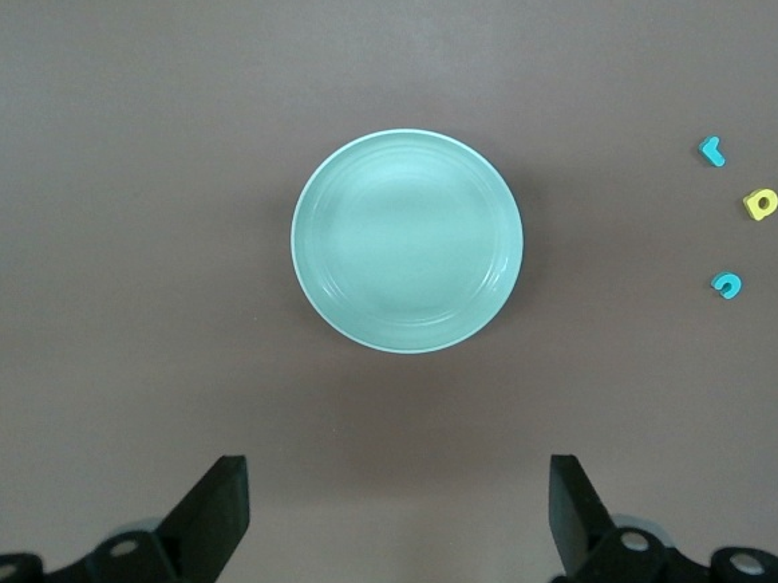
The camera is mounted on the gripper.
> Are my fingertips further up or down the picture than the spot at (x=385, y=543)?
In the picture, the fingertips appear further up.
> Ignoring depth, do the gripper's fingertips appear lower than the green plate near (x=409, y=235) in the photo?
Yes.
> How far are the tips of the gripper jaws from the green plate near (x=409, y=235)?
The separation between the fingertips and the green plate near (x=409, y=235) measures 30.8 centimetres.
